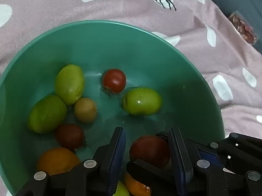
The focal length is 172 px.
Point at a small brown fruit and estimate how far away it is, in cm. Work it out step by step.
Location: (85, 110)
Endpoints: (85, 97), (85, 124)
Size in the image = 124 - 97 = 27 px
Real size ≈ 2.8 cm
Depth = focal length × real size / size in the image = 172 × 2.8 / 27 = 17.8 cm
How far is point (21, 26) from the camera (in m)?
0.200
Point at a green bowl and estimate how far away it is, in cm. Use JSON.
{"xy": [11, 92], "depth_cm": 10.8}
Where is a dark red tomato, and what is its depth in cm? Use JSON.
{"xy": [149, 152], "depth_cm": 10.8}
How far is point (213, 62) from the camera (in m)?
0.387
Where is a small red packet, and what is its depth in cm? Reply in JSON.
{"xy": [243, 28], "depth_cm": 46.8}
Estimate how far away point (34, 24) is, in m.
0.213
